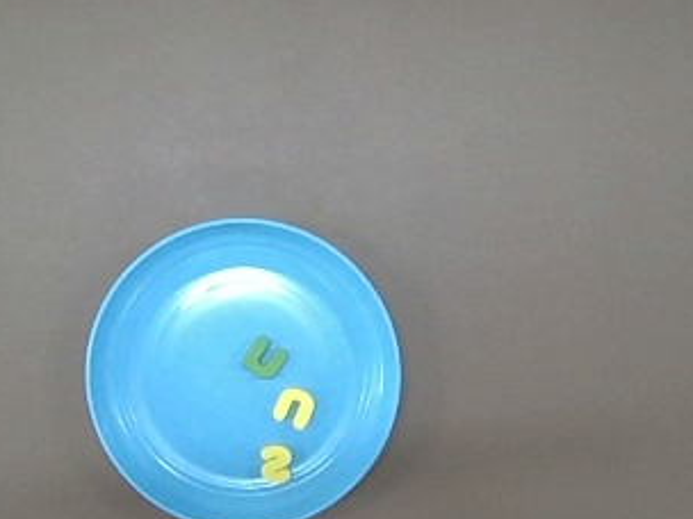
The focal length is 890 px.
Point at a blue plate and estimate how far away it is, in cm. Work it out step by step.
Location: (242, 349)
Edge pixels: (87, 375), (400, 375)
Apparent size = 400 - 87 = 313 px
Actual size ≈ 19.7 cm
Distance = focal length * actual size / apparent size = 890 * 19.7 / 313 = 56.0 cm
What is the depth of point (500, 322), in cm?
57.9
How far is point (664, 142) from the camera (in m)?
0.578
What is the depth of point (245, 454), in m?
0.575
